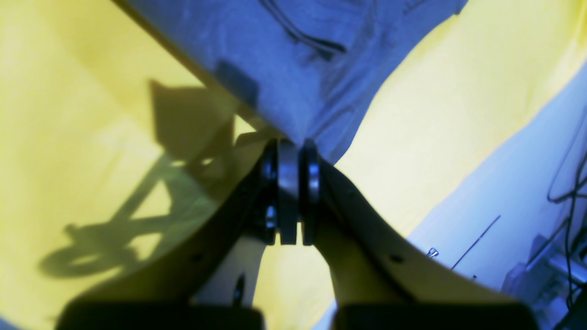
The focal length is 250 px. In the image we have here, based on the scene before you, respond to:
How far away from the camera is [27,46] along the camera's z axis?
0.095m

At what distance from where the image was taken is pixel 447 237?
36.5 cm

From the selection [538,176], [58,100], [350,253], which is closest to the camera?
[350,253]

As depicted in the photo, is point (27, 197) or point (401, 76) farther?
point (401, 76)

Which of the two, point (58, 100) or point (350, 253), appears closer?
point (350, 253)

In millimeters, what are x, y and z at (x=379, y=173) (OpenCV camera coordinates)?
(76, 7, 224)

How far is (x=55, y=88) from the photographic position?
10.5 cm

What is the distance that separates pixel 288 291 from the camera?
24.7 centimetres

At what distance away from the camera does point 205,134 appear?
5.25 inches

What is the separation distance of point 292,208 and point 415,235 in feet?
0.905

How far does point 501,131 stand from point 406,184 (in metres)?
0.144

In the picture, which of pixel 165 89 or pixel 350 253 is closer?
pixel 350 253

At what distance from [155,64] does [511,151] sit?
0.401m

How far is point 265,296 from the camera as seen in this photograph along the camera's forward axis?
0.772 ft

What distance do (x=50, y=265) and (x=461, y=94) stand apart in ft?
1.048

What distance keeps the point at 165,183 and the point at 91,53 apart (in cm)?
7.1

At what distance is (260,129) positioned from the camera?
14.4 centimetres

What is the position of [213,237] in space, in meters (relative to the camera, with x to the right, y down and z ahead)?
(-0.021, 0.019, 0.065)

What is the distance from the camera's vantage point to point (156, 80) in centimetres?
11.9

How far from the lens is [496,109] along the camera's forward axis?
0.852 ft

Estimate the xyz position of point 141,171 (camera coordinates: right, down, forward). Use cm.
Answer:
(-8.3, 0.3, 13.6)

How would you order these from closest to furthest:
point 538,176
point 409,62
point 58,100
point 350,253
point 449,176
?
1. point 350,253
2. point 58,100
3. point 409,62
4. point 449,176
5. point 538,176

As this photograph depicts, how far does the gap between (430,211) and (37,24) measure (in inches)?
13.86
